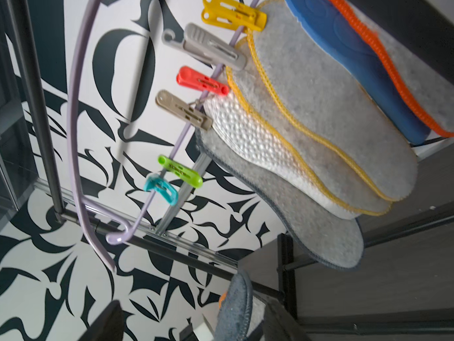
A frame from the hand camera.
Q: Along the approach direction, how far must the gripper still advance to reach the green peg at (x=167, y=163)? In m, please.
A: 0.135 m.
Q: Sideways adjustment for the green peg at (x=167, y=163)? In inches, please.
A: 1.2 in left.
